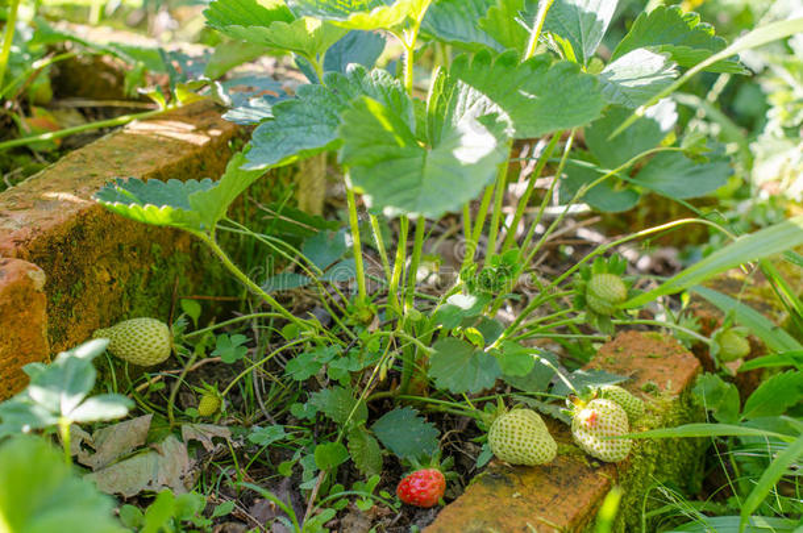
The longest measurement of the unripe green strawberry at (138,341) is around 3.6 cm.
The breadth of the unripe green strawberry at (138,341) is about 2.1 cm.
Width-wise, the thin plant stem at (598,253) comes in at 0.3 cm.
In reality, the red ripe strawberry at (421,487) is 1.7 cm wide.
